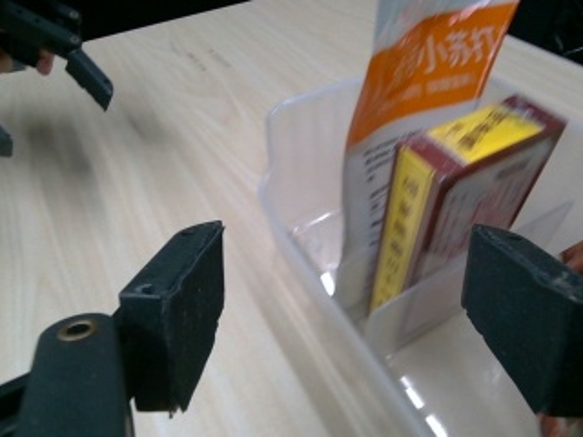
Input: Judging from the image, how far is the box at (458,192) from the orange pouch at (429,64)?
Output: 60 millimeters.
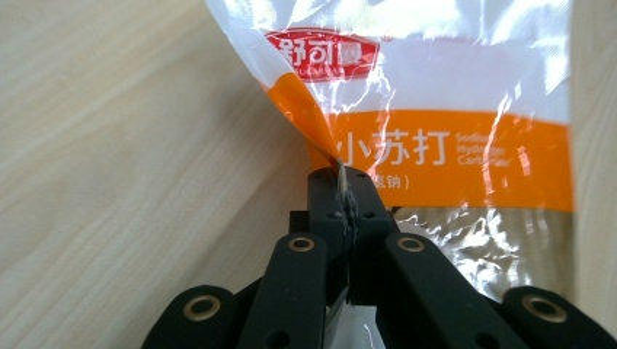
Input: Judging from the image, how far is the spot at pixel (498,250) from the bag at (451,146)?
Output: 53 millimeters.
